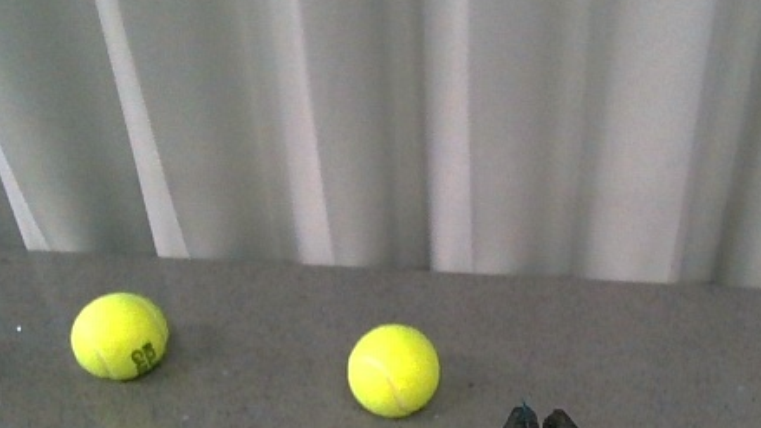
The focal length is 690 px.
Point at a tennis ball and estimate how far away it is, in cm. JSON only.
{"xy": [394, 361], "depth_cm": 49.9}
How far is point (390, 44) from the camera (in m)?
0.632
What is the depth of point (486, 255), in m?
0.709
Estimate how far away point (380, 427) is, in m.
0.518
